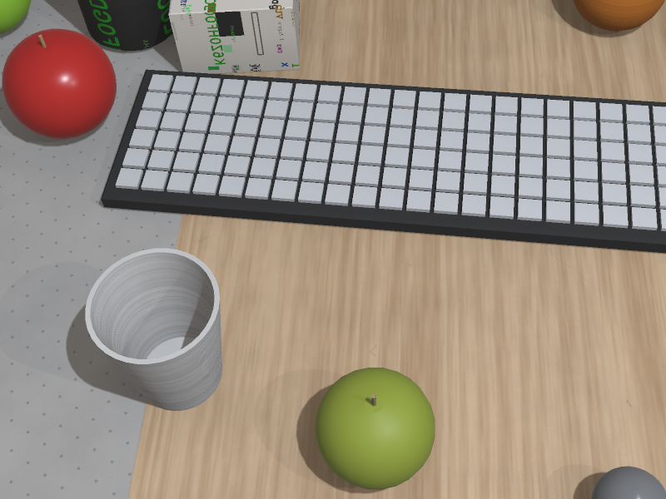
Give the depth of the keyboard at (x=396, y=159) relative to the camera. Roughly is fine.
66 cm or so.
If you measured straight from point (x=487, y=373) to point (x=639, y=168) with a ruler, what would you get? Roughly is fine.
About 19 cm.
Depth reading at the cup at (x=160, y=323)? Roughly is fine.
It's 59 cm away.
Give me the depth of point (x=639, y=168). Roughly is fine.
About 65 cm from the camera.
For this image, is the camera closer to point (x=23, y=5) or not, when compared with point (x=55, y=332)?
no
